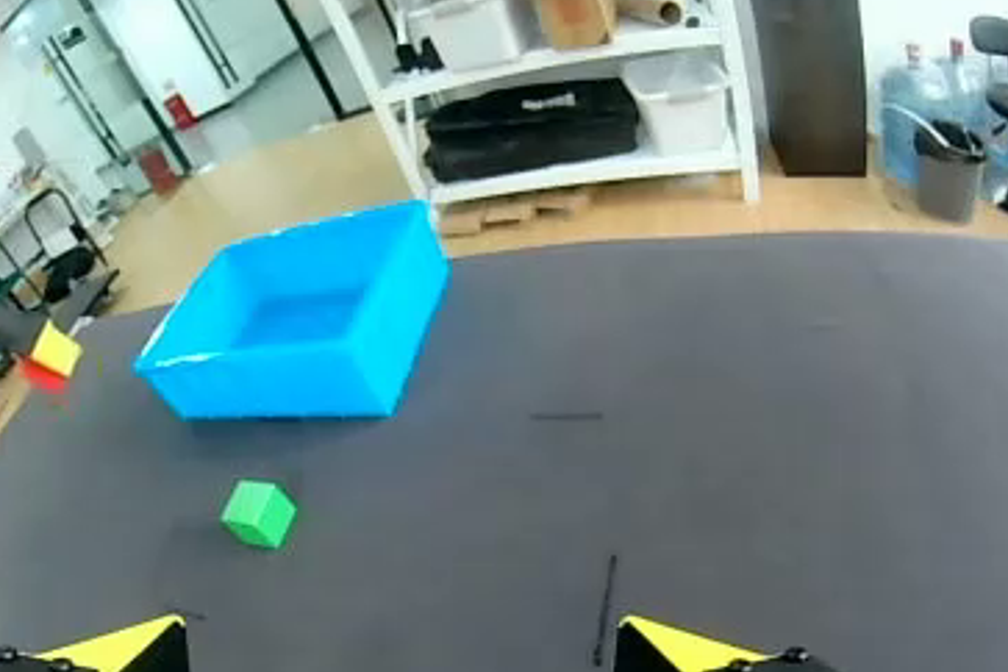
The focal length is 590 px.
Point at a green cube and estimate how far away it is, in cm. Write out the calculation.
Position in the image: (259, 512)
Opposite edges: (228, 499), (290, 526)
Size in the image = √((290 − 228)² + (526 − 499)²) = 68 px
Actual size ≈ 4.4 cm
Distance = focal length × actual size / size in the image = 590 × 4.4 / 68 = 38.2 cm
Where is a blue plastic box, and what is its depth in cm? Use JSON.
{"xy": [301, 320], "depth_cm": 52.8}
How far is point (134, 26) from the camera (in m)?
3.137
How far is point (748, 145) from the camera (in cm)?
141.6
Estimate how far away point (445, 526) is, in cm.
32.9
